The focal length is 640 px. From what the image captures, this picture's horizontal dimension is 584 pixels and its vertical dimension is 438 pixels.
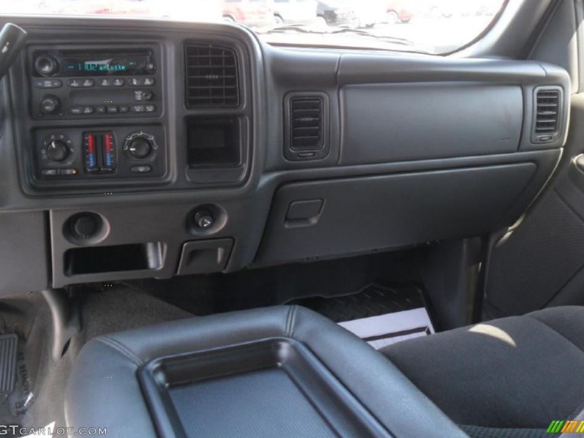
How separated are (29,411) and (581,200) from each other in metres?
1.99

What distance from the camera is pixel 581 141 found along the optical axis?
7.38ft

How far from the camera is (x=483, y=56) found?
2344mm

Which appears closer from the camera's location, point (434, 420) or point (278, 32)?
point (434, 420)

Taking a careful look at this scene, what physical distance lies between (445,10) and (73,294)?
65.3 inches

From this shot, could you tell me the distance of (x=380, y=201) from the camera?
6.87ft

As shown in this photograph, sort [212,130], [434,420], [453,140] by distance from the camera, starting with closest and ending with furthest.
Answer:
[434,420] → [212,130] → [453,140]

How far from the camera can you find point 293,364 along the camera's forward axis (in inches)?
53.7

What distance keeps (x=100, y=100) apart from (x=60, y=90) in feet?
0.31

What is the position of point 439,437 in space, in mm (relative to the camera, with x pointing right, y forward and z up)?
(251, 1088, -371)

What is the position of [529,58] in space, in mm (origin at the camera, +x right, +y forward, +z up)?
(892, 2392, 602)

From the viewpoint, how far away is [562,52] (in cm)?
233

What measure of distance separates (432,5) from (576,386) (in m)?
1.45

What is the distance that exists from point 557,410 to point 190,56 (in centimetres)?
119

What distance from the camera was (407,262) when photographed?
8.97ft

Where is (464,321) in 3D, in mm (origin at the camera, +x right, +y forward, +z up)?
(706, 2626, -420)

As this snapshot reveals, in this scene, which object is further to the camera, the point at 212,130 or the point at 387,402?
the point at 212,130

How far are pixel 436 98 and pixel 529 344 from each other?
2.80 ft

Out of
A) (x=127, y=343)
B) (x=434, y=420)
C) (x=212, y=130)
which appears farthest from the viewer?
(x=212, y=130)

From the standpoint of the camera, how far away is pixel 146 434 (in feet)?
3.57

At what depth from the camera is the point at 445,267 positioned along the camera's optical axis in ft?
8.72

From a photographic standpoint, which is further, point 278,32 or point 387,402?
point 278,32

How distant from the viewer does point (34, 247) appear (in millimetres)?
1713
